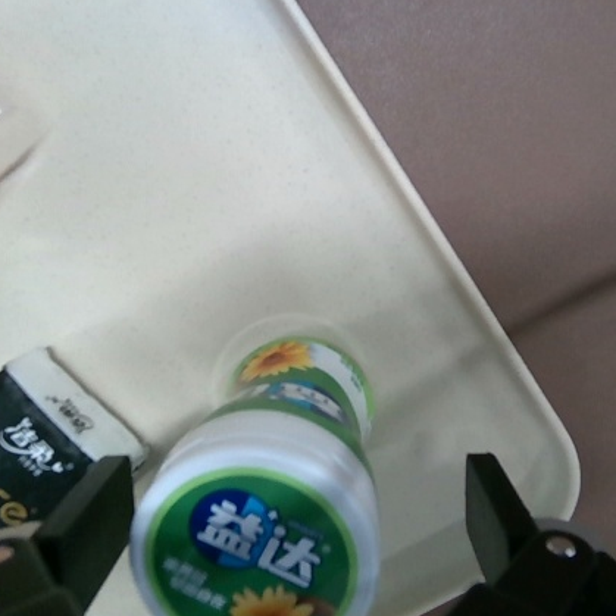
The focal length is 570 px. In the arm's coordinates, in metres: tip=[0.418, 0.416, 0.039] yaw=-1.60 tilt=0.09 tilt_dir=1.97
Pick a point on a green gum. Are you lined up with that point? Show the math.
Green gum: pixel (260, 529)
Where the gripper would land: (304, 460)
Error right in the picture ≈ -0.002 m
Error up in the picture ≈ 0.007 m, after correcting for the viewing angle (in raw pixels, the point is below the landing spot)
Picture right, in the arm's axes = (cos(yaw), sin(yaw)) = (cos(-1.60), sin(-1.60)) = (-0.029, -1.000)
Picture up, in the arm's axes = (-sin(yaw), cos(yaw)) = (1.000, -0.029)
Move = error right × picture right + error up × picture up = -0.002 × (-0.029, -1.000) + 0.007 × (1.000, -0.029) = (0.007, 0.002) m
Goal = tip + move = (0.418, 0.416) + (0.007, 0.002) = (0.425, 0.418) m
Distance to move = √(0.007² + 0.002²) = 0.007 m
Lined up (within 0.02 m)? 0.007 < 0.02, so yes
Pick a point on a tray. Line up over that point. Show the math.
Tray: pixel (159, 205)
Where the gripper would land: (304, 460)
Error right in the picture ≈ -0.052 m
Error up in the picture ≈ 0.069 m
Picture right, in the arm's axes = (cos(yaw), sin(yaw)) = (cos(-1.60), sin(-1.60)) = (-0.029, -1.000)
Picture up, in the arm's axes = (-sin(yaw), cos(yaw)) = (1.000, -0.029)
Move = error right × picture right + error up × picture up = -0.052 × (-0.029, -1.000) + 0.069 × (1.000, -0.029) = (0.071, 0.050) m
Goal = tip + move = (0.418, 0.416) + (0.071, 0.050) = (0.489, 0.466) m
Distance to move = √(0.071² + 0.050²) = 0.087 m
Lined up to begin with (within 0.02 m)? 0.087 ≥ 0.02, so no
